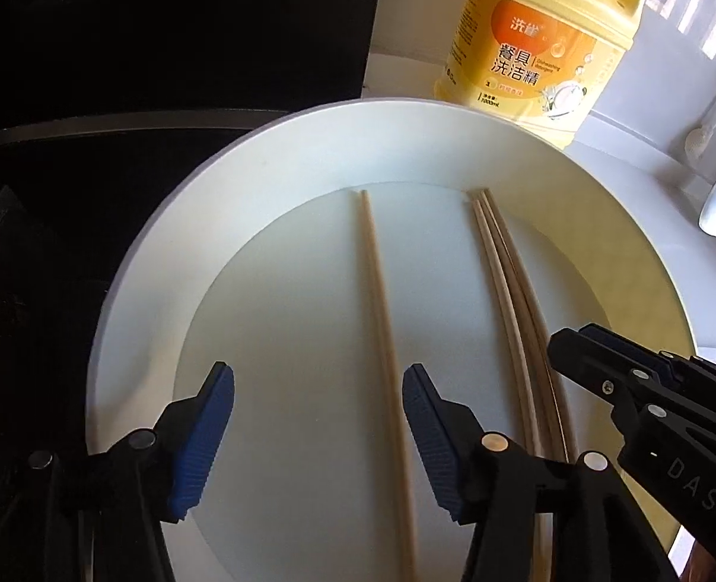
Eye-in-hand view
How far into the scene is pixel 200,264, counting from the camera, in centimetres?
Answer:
Roughly 15.3 cm from the viewpoint.
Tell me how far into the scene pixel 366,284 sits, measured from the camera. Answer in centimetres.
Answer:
Close to 18.4 cm.
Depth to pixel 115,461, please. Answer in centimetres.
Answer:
Maybe 6.2 cm.
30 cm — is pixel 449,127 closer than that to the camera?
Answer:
Yes.
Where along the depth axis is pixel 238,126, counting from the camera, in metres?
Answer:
The camera is 0.254 m from pixel 238,126.
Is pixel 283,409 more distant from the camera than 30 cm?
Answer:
No.
